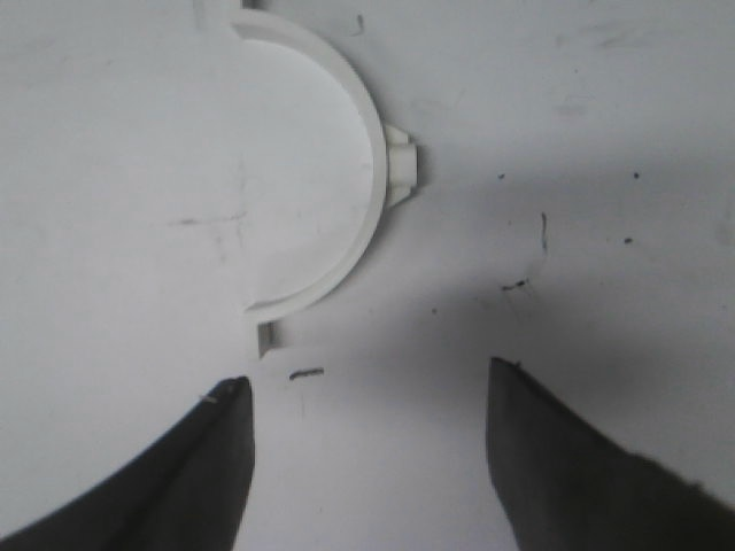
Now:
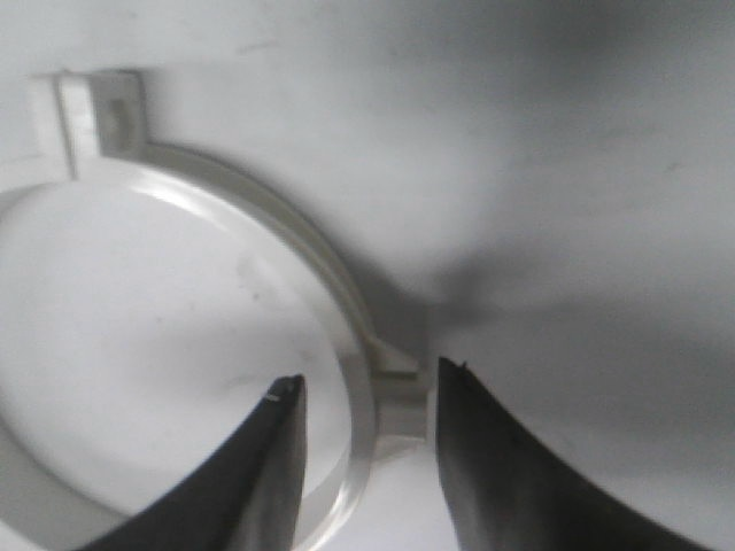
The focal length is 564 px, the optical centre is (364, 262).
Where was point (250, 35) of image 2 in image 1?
out of view
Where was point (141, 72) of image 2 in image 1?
out of view
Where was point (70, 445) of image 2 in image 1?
out of view
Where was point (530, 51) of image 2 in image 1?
out of view
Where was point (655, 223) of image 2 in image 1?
[64, 99]
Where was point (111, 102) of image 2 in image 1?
out of view
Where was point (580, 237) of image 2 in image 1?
[29, 108]
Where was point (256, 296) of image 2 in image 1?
out of view
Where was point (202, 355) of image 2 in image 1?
out of view
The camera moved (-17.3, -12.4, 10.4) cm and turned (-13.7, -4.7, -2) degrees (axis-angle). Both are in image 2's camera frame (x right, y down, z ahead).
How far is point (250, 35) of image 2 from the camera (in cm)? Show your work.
In image 1: out of view, so can't triangulate
Depth ≈ 12.4 cm
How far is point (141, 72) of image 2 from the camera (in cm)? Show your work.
In image 1: out of view, so can't triangulate
Depth ≈ 12.9 cm
